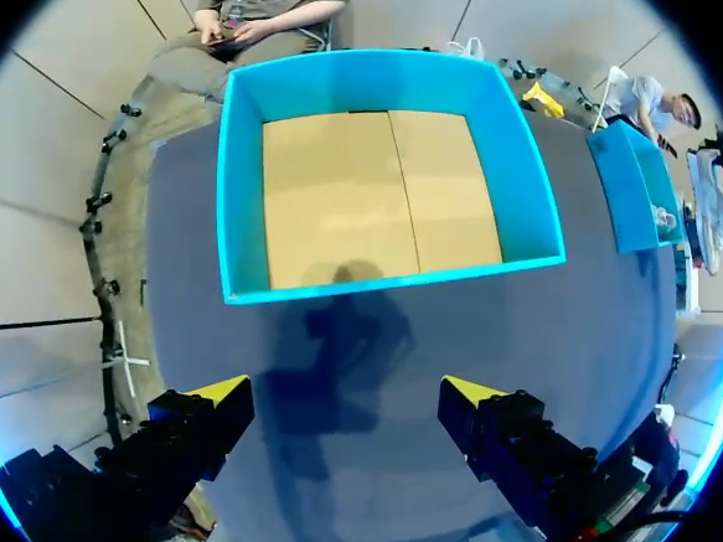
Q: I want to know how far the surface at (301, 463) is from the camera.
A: around 33.7cm
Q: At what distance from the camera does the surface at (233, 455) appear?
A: around 32.9cm
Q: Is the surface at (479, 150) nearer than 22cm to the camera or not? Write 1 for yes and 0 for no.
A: 0
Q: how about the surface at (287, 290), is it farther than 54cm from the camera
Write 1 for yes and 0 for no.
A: 0
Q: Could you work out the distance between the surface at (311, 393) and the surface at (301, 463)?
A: around 13.8cm
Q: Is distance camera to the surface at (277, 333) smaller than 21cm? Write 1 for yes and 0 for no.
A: 0
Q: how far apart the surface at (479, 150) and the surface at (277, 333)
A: around 43.7cm
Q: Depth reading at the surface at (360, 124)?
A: around 37.7cm
